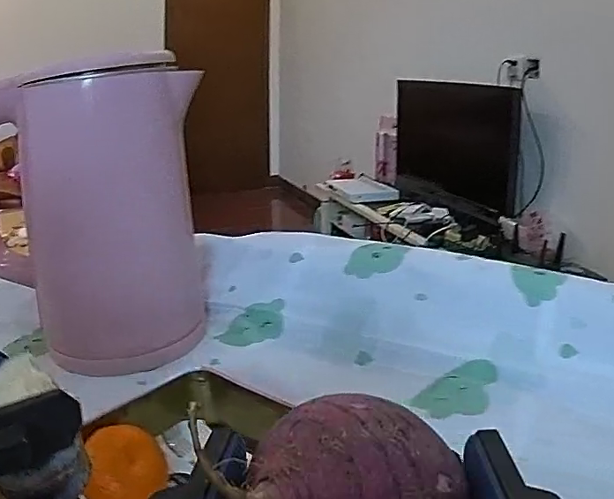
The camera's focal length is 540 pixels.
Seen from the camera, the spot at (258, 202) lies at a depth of 158.0 inches.
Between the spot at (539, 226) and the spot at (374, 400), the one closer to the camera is the spot at (374, 400).
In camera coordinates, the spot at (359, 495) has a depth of 3.5 inches.
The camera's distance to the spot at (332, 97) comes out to 130.7 inches.
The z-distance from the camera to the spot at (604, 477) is 9.9 inches.
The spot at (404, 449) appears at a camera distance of 3.8 inches.
